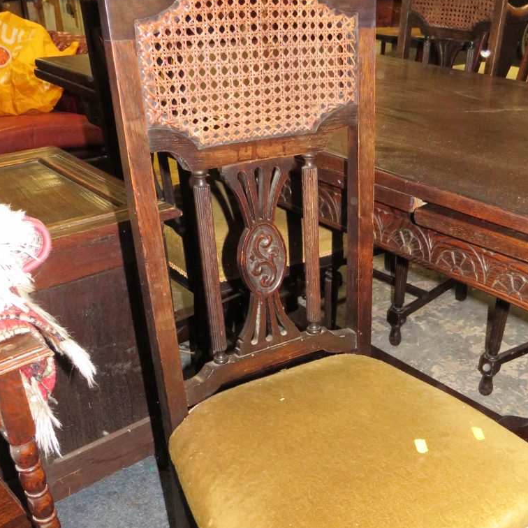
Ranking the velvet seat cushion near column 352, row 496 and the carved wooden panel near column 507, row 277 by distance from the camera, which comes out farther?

The carved wooden panel.

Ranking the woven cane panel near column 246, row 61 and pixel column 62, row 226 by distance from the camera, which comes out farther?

Pixel column 62, row 226.

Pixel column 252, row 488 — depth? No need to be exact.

Roughly 104 centimeters.

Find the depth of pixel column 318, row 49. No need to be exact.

Roughly 112 centimeters.

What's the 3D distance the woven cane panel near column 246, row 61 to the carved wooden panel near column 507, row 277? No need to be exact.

Roughly 53 centimeters.

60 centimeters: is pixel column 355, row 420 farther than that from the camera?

Yes.

